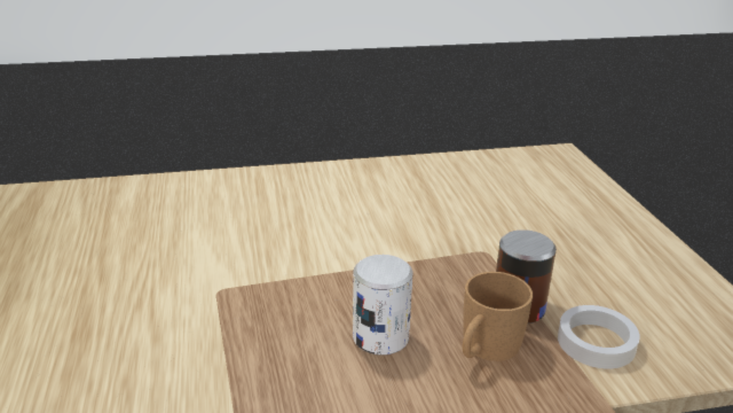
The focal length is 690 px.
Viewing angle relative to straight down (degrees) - 61 degrees
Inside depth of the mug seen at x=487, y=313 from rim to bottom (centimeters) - 8 centimetres
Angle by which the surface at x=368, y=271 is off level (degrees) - 0 degrees
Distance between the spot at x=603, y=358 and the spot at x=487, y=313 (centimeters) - 16 centimetres
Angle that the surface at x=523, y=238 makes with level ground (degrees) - 0 degrees
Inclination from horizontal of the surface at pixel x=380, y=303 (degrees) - 90 degrees
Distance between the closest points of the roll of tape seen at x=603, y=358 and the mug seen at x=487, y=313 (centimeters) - 5 centimetres
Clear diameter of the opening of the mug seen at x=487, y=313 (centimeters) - 8 centimetres
